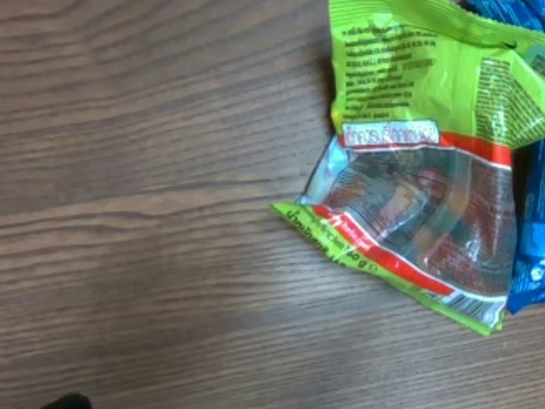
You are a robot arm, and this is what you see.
- Where along the depth axis is the point at 369,108, counting from the camera?
1: 44.8 centimetres
2: 26.6 centimetres
- 2
- depth from camera for the point at 42,22
1: 30.3 centimetres
2: 52.4 centimetres
- 1
- What depth does the camera see the point at 472,398 at?
1: 13.5 centimetres
2: 28.2 centimetres
- 2
- i need the depth for the point at 238,285
1: 7.1 centimetres
2: 14.3 centimetres
3: 29.0 centimetres
4: 58.7 centimetres
- 3
